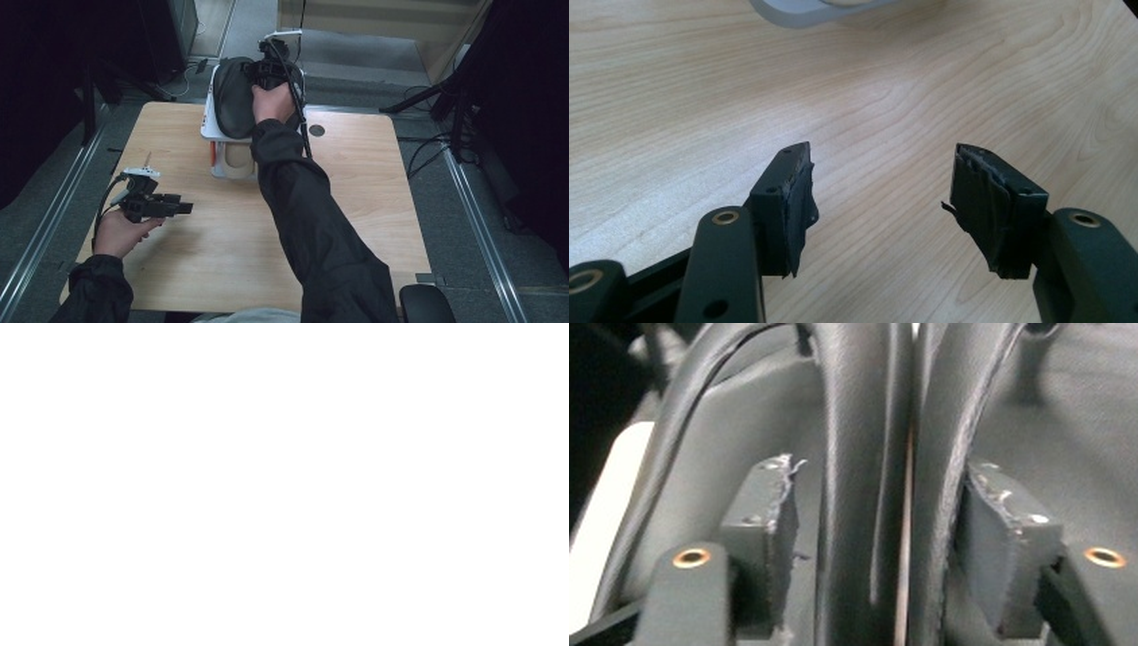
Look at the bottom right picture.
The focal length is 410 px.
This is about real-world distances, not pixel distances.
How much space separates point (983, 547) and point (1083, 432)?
8.8 cm

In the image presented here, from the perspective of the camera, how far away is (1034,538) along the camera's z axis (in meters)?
0.07

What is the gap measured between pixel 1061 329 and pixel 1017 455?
0.173ft

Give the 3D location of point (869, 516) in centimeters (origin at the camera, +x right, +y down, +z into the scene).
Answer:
(0.5, 0.9, 11.9)

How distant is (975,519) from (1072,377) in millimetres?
97

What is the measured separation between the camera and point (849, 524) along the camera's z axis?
11.7 centimetres

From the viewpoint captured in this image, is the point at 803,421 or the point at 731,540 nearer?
the point at 731,540

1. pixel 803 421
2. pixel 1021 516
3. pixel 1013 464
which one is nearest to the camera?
pixel 1021 516

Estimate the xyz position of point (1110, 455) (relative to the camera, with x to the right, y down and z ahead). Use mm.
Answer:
(87, -10, 141)

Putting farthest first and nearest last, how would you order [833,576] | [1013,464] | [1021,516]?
[1013,464], [833,576], [1021,516]

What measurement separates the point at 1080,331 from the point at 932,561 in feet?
0.39

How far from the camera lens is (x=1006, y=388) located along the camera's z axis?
6.02 inches

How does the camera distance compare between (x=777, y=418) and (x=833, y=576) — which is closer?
(x=833, y=576)

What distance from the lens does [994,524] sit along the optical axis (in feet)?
0.25

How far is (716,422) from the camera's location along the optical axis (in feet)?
0.58

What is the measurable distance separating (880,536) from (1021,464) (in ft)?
0.19

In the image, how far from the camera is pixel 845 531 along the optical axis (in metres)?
0.12

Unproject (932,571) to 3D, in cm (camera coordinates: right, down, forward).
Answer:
(1.7, 1.8, 8.9)

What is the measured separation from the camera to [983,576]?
8.3cm

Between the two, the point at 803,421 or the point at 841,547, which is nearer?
the point at 841,547

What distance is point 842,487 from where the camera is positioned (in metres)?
0.12

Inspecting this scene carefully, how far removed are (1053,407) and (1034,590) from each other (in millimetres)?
97

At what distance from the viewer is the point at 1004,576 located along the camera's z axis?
2.97 inches
